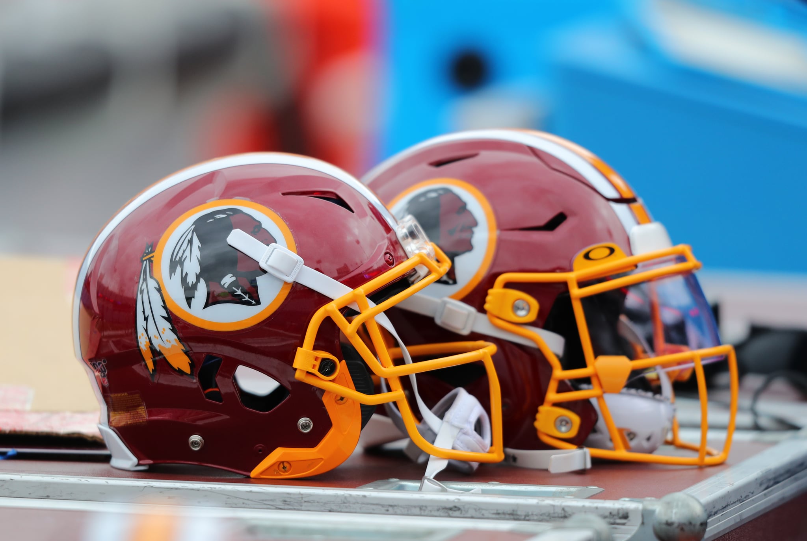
Please tell me whether the tinted visor shield or the maroon football helmet at pixel 251,317 is farther from the camera. The tinted visor shield
how far away is the second maroon football helmet at pixel 557,294 from the camera in this shot
[mm] 929mm
How far into the scene is the surface at 233,210, counting from the camera in mm? 849mm
Is the surface at 383,275 nearer the camera than the surface at 53,331, or is it the reverse? The surface at 383,275
Can you tell if the white chin strap at pixel 335,289 is more than 700mm away from the camera? True or false? True
Could you estimate how far the surface at 222,356 is from the camera in mm? 836mm
